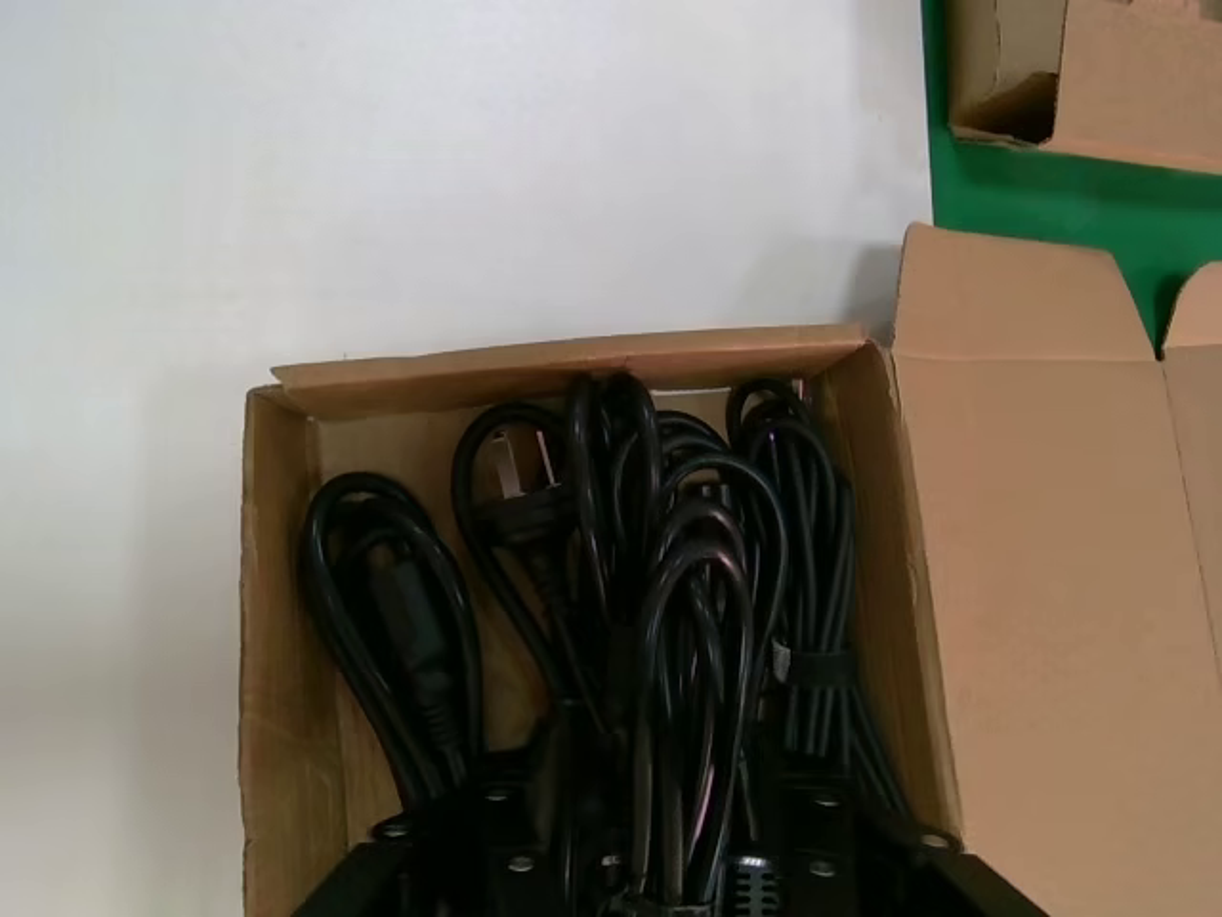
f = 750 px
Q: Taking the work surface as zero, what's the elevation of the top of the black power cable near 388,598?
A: 2.8cm
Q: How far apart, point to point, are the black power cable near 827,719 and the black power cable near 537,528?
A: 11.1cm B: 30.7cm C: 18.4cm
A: A: 11.1cm
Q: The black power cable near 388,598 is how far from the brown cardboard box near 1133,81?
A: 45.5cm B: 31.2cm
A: B: 31.2cm
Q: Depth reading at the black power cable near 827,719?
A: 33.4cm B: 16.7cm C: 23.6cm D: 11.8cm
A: C: 23.6cm
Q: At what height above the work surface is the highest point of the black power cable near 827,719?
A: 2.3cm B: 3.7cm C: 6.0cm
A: B: 3.7cm
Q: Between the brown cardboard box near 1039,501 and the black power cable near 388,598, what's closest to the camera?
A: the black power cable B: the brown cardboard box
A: A: the black power cable
